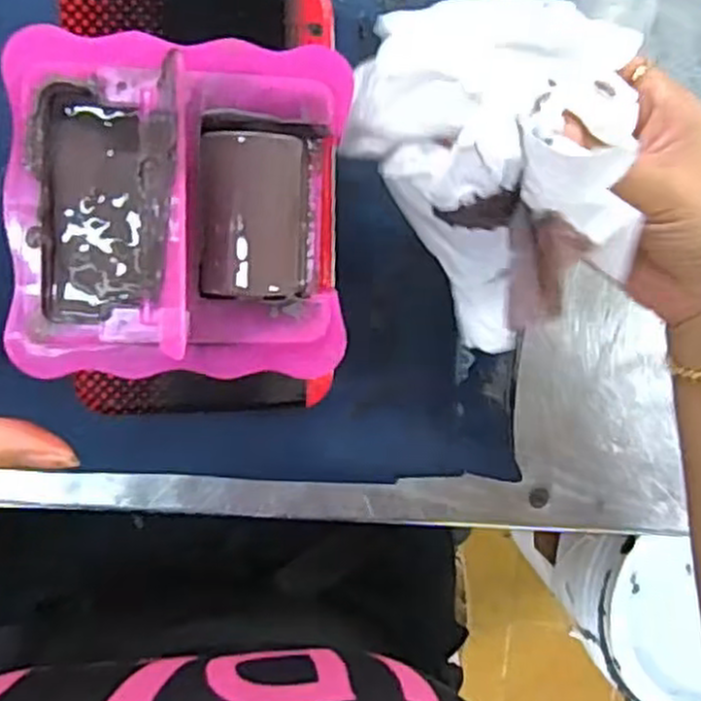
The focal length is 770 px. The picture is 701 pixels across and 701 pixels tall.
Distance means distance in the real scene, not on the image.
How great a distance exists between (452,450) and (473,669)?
0.992 meters

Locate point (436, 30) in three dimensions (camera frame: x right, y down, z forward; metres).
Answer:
(0.033, -0.124, 0.289)

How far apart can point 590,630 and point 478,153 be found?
30.83 inches

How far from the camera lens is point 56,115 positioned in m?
0.234

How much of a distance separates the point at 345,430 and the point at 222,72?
0.189 m

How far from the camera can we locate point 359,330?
0.372 m

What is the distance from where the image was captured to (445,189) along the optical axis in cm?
29.2

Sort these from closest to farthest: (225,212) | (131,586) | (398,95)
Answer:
(225,212) → (398,95) → (131,586)

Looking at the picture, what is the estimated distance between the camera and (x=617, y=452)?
0.425m

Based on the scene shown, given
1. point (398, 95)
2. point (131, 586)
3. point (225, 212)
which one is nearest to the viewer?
point (225, 212)

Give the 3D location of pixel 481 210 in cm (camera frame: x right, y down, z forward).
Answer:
(5.0, -5.5, 29.0)

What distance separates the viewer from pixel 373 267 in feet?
1.214

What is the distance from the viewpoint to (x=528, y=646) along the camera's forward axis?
50.86 inches

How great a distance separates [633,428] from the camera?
0.424 m

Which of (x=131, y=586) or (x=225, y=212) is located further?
(x=131, y=586)

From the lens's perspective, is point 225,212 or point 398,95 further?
point 398,95

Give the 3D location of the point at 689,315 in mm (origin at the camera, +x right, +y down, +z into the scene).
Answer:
(135, -16, 304)

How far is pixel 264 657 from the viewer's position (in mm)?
278

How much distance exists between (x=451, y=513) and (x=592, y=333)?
12.1 cm

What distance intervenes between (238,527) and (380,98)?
24.6 cm

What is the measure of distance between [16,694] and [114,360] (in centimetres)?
10.9

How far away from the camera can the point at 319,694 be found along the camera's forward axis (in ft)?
0.847
